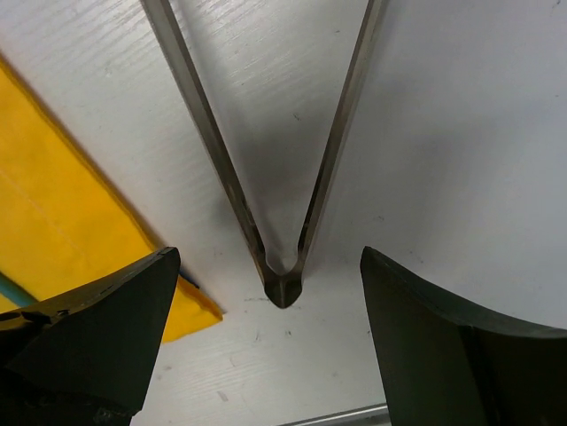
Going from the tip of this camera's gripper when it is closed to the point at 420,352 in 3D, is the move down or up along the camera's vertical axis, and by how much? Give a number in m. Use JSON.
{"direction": "down", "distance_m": 0.018}

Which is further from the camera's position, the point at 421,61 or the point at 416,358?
the point at 421,61

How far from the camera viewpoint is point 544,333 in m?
0.063

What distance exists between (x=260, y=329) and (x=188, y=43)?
17.0 cm

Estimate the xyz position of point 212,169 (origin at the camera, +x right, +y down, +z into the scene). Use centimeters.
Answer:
(-3.4, -2.3, 16.4)

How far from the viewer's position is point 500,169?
15.9 cm

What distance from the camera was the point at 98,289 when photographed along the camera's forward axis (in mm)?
96

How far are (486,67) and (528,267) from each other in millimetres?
116

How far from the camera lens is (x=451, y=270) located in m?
0.193

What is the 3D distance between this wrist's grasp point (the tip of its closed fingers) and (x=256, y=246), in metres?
0.040

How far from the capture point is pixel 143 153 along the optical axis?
161 millimetres

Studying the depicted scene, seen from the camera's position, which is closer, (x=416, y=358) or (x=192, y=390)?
(x=416, y=358)

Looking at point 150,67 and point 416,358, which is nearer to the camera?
point 416,358

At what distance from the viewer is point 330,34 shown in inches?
5.17

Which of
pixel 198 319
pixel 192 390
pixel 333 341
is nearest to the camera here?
pixel 198 319

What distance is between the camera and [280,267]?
197mm

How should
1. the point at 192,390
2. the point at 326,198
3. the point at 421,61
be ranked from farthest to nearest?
the point at 192,390 > the point at 326,198 > the point at 421,61

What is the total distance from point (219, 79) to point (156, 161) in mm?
50

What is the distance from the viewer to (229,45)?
0.442ft

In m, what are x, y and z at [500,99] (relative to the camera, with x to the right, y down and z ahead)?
(0.090, -0.049, 0.142)

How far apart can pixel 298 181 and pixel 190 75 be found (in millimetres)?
66

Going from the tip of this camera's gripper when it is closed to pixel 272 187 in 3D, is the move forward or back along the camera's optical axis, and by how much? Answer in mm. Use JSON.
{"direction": "forward", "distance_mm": 19}

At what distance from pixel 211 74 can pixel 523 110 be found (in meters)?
0.131

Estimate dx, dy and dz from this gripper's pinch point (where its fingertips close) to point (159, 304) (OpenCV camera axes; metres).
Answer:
(-0.040, 0.016, -0.019)

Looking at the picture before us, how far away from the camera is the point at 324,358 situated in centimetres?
24.2

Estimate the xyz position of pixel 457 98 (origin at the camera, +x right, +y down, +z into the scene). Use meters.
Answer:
(0.072, -0.049, 0.142)

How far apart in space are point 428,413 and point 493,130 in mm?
121
